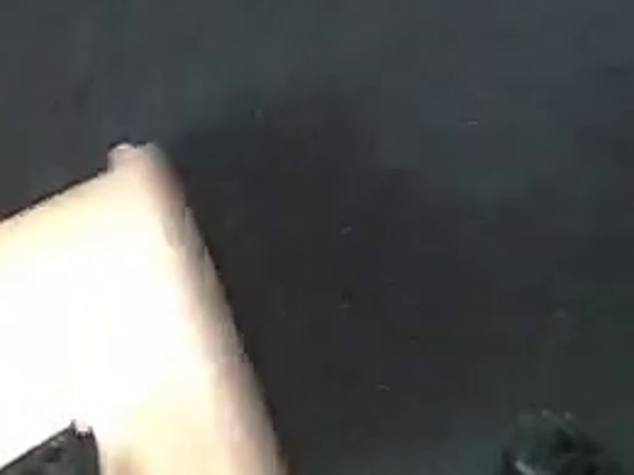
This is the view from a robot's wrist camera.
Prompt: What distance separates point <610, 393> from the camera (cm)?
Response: About 21.7 cm

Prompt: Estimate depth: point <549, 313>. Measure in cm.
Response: About 21.2 cm

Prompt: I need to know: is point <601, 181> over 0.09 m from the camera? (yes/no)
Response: Yes

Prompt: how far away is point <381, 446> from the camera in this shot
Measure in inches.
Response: About 8.2 in

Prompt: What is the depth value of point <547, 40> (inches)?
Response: About 8.0 in

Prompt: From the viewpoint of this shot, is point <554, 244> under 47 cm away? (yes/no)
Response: Yes

